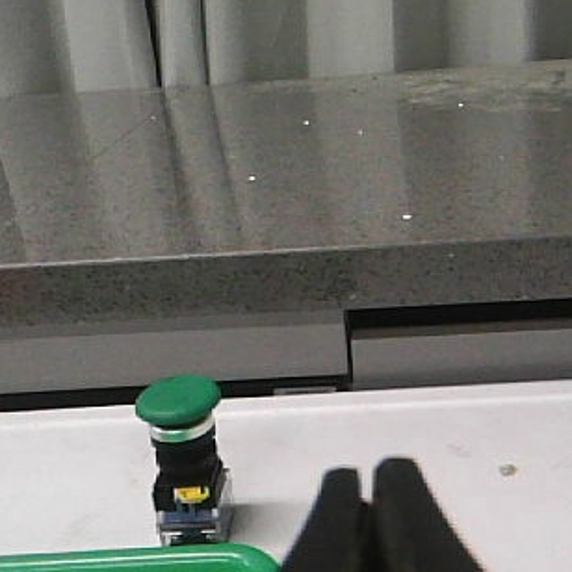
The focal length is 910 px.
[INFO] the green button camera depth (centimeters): 41.1
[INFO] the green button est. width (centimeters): 3.7
